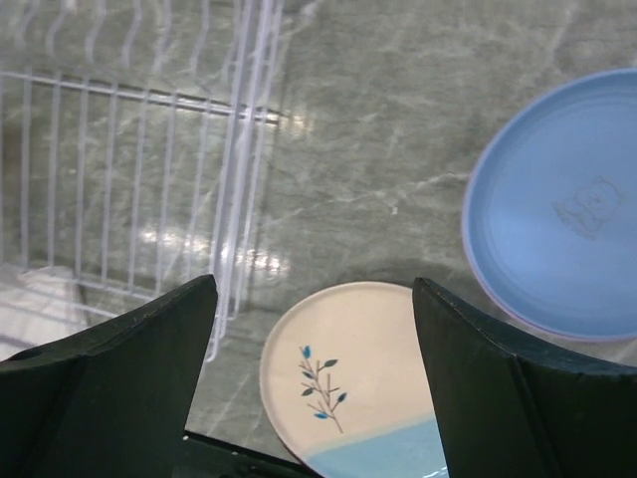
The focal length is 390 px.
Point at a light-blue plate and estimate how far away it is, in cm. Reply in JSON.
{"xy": [549, 214], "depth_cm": 31.3}
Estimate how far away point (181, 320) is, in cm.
11.5
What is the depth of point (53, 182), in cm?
40.7
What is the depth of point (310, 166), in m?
0.355
